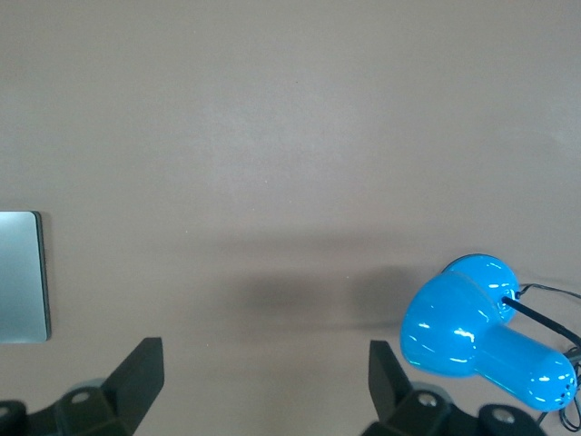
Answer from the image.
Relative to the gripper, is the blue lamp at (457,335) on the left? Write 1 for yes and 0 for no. 0
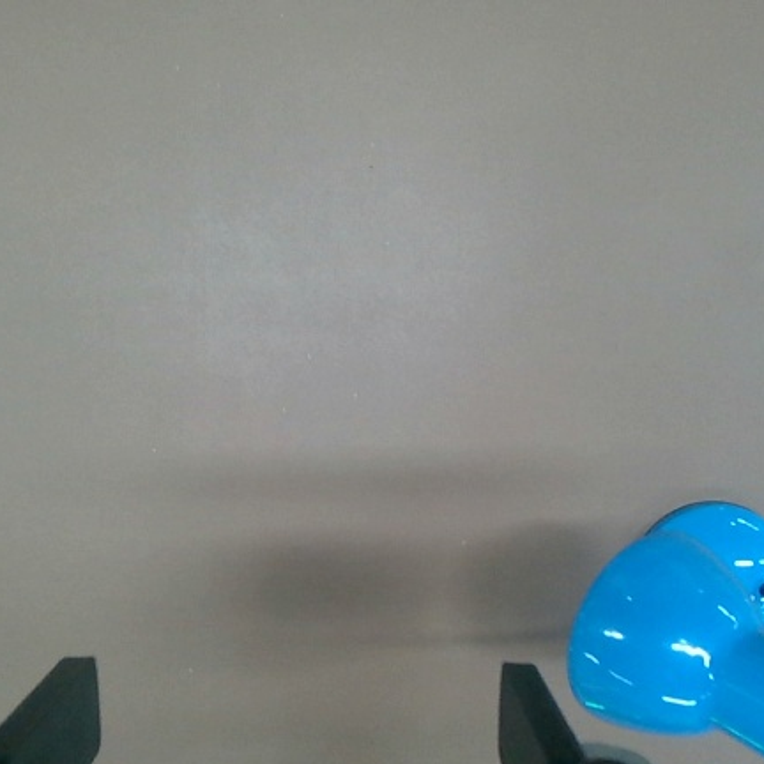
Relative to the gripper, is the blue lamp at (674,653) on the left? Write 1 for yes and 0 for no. 0
